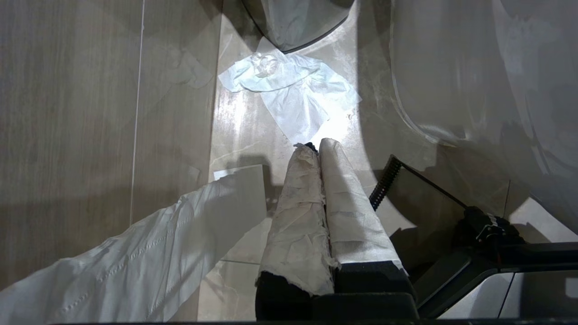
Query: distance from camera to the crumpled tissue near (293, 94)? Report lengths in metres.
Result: Approximately 0.572 metres.
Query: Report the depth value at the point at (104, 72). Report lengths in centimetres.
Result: It's 25.7 centimetres away.
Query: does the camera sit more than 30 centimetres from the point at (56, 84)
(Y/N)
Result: N.
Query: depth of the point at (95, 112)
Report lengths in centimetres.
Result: 25.3 centimetres or so.
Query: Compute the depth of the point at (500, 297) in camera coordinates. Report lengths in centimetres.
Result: About 35.4 centimetres.
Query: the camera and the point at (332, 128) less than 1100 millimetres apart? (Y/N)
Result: Y.
